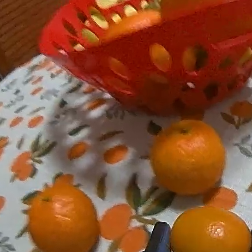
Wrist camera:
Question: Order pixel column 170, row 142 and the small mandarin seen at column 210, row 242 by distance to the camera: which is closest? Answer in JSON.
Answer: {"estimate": "small mandarin seen at column 210, row 242"}

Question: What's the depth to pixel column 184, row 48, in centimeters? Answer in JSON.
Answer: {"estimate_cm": 15.1}

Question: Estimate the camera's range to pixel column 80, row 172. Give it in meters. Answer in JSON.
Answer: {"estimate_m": 0.227}

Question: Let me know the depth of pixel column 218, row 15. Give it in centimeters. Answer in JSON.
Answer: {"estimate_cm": 13.3}

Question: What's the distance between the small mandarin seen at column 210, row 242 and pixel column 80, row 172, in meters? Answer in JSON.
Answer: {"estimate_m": 0.146}

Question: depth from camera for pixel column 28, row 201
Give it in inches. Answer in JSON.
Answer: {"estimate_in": 8.8}

